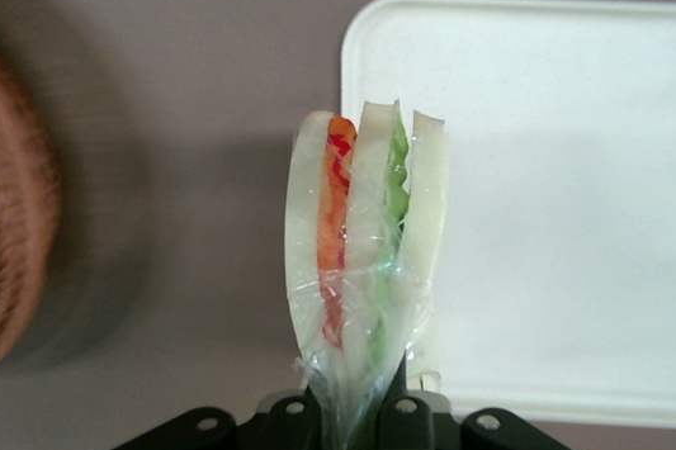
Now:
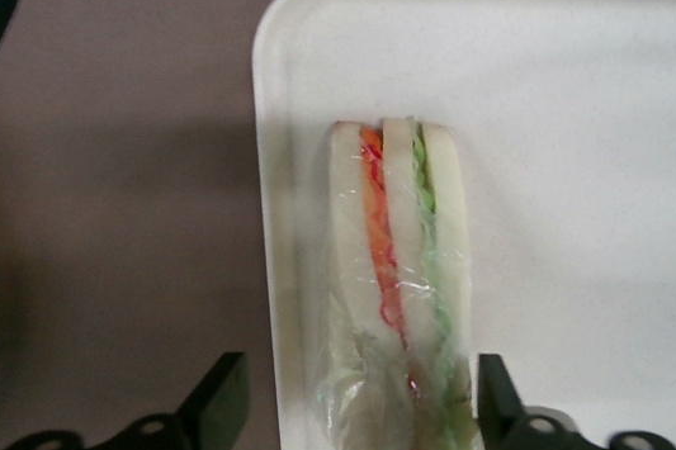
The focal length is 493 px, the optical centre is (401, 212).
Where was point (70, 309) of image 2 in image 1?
[189, 236]
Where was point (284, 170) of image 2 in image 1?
hidden
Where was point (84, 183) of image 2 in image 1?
[209, 140]
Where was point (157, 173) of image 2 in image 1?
[263, 133]
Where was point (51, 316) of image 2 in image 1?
[175, 240]
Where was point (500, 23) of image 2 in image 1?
[514, 30]
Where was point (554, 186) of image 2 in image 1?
[551, 149]
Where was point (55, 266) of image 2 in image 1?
[181, 202]
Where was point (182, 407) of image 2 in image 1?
on the gripper
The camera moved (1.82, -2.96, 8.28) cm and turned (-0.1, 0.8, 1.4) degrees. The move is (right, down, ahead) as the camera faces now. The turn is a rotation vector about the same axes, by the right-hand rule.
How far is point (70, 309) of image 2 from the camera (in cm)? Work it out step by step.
In image 1: (189, 236)
Lens distortion: small
Corrected for the turn = (189, 236) rotated by (0.1, -0.8, -1.4) degrees = (181, 241)
Parallax in x = 181 - 70 = 111 px
Pixels from centre = 181 - 401 = -220 px
Depth = (focal length * move right - pixels from centre * move ahead) / parallax = (493 * 1.82 - (-220) * 8.28) / 111 = (897.26 - (-1821.6)) / 111 = 2718.86 / 111 = 24.5 cm
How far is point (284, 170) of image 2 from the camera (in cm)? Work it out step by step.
In image 1: hidden, so can't triangulate
Depth by eye: about 21.3 cm
